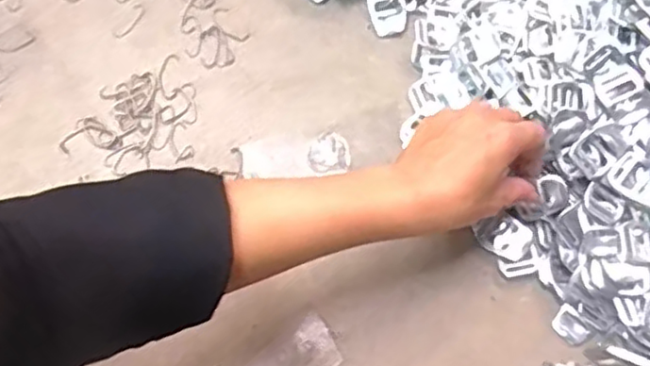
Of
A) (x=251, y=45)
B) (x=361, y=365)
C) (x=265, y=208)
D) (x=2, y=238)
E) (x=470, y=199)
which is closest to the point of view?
(x=2, y=238)

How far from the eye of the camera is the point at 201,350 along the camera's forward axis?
470 millimetres

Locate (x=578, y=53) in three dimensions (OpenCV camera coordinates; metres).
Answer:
(0.182, -0.093, 0.455)

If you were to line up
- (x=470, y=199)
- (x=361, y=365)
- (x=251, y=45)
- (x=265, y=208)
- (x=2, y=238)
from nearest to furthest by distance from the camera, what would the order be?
(x=2, y=238) → (x=265, y=208) → (x=470, y=199) → (x=361, y=365) → (x=251, y=45)

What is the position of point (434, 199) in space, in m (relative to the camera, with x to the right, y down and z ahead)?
(0.064, 0.010, 0.375)

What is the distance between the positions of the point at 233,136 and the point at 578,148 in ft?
0.844

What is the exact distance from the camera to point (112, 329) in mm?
317

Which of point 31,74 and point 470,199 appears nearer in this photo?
point 470,199

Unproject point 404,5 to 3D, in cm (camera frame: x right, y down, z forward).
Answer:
(6.5, -14.5, 53.2)

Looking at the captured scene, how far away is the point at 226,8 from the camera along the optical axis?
0.551 metres

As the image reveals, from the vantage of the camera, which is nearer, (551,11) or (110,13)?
(551,11)

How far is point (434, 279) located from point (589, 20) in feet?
0.721

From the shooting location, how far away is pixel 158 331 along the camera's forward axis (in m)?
0.345

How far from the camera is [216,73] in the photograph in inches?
21.01

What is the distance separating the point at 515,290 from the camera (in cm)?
45.7

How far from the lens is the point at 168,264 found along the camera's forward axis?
1.000ft

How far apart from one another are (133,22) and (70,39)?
53mm

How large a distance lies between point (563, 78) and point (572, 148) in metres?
0.053

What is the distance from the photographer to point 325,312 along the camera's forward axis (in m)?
0.469

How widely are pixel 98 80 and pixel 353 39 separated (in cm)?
20.7

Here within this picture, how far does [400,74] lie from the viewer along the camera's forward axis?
0.521 metres

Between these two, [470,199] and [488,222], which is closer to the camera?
[470,199]

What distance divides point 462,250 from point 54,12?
38.8 cm
